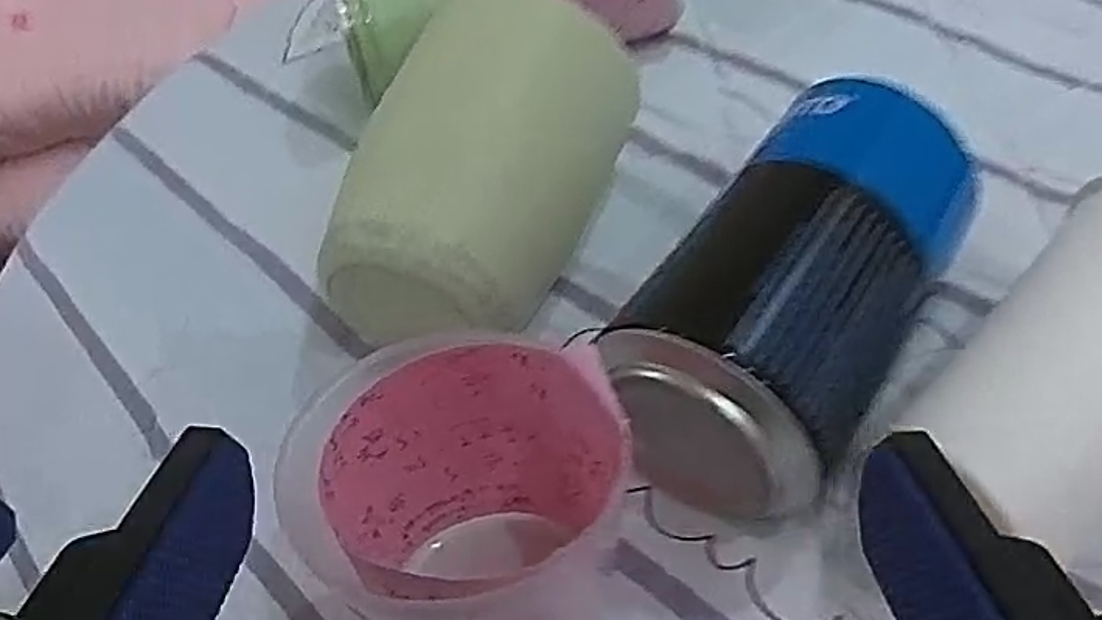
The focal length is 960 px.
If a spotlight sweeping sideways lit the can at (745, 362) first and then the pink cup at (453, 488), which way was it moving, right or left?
left
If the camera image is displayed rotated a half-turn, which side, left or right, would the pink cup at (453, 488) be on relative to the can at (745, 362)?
right
